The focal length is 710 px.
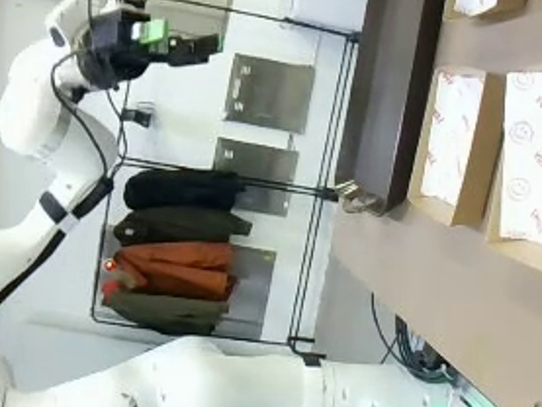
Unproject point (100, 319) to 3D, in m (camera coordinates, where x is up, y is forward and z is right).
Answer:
(-0.729, 4.370, -1.084)

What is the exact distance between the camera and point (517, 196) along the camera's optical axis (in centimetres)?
52.8

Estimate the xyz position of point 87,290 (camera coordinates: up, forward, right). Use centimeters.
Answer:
(-54.2, 435.9, -116.5)

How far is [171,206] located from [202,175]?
0.965ft

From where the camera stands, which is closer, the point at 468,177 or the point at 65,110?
the point at 468,177

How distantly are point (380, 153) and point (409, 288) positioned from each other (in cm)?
22.6

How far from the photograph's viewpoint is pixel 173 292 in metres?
4.067

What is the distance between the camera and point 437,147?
71.1 cm

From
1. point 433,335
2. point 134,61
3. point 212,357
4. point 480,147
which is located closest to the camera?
point 480,147

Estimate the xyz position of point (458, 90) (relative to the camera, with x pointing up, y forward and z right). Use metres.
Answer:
(0.111, 0.669, 0.182)

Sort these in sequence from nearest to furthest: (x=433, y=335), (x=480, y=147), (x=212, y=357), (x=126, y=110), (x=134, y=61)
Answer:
1. (x=480, y=147)
2. (x=433, y=335)
3. (x=134, y=61)
4. (x=212, y=357)
5. (x=126, y=110)

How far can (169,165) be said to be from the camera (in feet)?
14.336

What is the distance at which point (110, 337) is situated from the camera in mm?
4374

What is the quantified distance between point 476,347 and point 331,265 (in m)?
3.797

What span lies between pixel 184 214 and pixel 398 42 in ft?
10.532

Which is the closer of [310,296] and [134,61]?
[134,61]

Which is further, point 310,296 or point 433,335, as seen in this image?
point 310,296

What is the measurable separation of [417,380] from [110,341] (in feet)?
12.008

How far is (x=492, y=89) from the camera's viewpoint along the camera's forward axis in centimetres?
59.9

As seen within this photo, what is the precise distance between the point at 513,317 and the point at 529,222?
83 mm

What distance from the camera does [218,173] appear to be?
432.4 centimetres

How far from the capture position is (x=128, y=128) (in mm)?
4355

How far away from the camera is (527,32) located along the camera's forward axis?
589 mm
